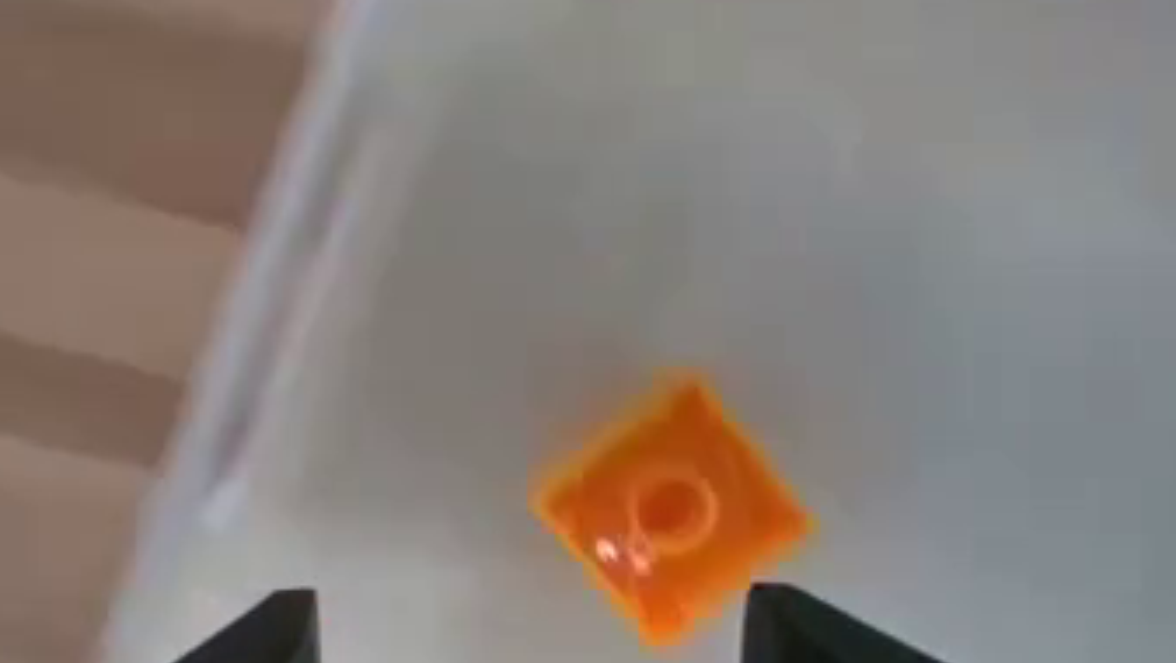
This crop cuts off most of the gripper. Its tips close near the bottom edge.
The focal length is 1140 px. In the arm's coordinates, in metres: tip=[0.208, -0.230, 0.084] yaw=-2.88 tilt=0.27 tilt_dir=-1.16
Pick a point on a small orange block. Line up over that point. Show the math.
Small orange block: at (668, 511)
Where the gripper would land: (516, 491)
Offset right in the picture: about 0.023 m
Offset up in the picture: about 0.001 m
Picture right, in the arm's axes = (cos(yaw), sin(yaw)) = (cos(-2.88), sin(-2.88)) = (-0.966, -0.259)
Picture up, in the arm's axes = (-sin(yaw), cos(yaw)) = (0.259, -0.966)
Move = offset right * picture right + offset up * picture up = 0.023 * (-0.966, -0.259) + 0.001 * (0.259, -0.966) = (-0.022, -0.007) m
Goal = tip + move = (0.208, -0.230) + (-0.022, -0.007) = (0.186, -0.237) m
Distance to move = sqrt((-0.022)^2 + (-0.007)^2) = 0.023 m
Lined up to begin with (within 0.02 m)? 0.023 >= 0.02, so no
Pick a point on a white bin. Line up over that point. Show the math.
White bin: at (1114, 301)
Where the gripper would land: (516, 491)
Offset right in the picture: about 0.103 m
Offset up in the picture: about 0.034 m
Picture right, in the arm's axes = (cos(yaw), sin(yaw)) = (cos(-2.88), sin(-2.88)) = (-0.966, -0.259)
Picture up, in the arm's axes = (-sin(yaw), cos(yaw)) = (0.259, -0.966)
Move = offset right * picture right + offset up * picture up = 0.103 * (-0.966, -0.259) + 0.034 * (0.259, -0.966) = (-0.091, -0.060) m
Goal = tip + move = (0.208, -0.230) + (-0.091, -0.060) = (0.117, -0.290) m
Distance to move = sqrt((-0.091)^2 + (-0.060)^2) = 0.109 m
Lined up to begin with (within 0.02 m)? 0.109 >= 0.02, so no
